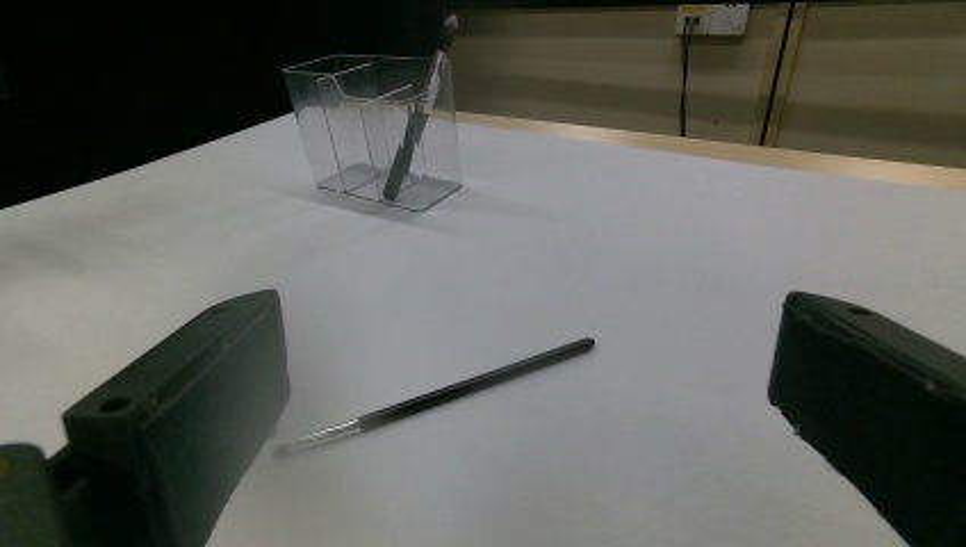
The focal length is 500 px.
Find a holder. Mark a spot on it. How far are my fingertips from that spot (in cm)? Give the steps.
Where the fingertips would meet: pixel (521, 301), depth ~ 11.2 cm
Holder: pixel (367, 101), depth ~ 34.6 cm
Forward = object depth - fingertip depth = 34.6 - 11.2 = 23.4 cm
Right of the fingertips ~ -8.9 cm
Down from the fingertips ~ -12.7 cm
Straight-line distance = sqrt(forward**2 + right**2 + down**2) = sqrt(23.4**2 + (-8.9)**2 + (-12.7)**2) = 28.1 cm
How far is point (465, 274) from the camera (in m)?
0.302
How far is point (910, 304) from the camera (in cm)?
24.3
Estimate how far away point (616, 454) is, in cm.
18.8
